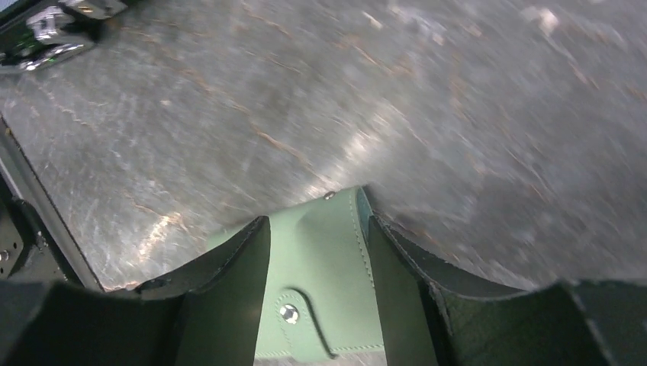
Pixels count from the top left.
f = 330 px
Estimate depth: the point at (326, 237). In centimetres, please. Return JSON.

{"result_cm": 16.3}

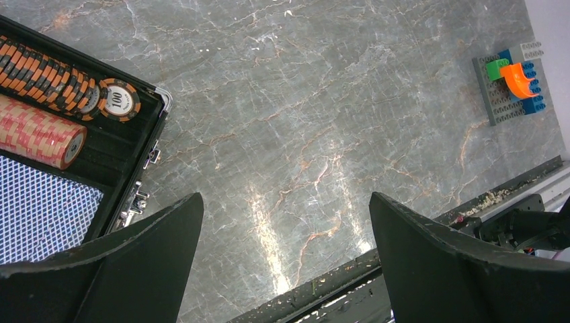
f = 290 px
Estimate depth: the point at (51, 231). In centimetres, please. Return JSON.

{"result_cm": 22.9}

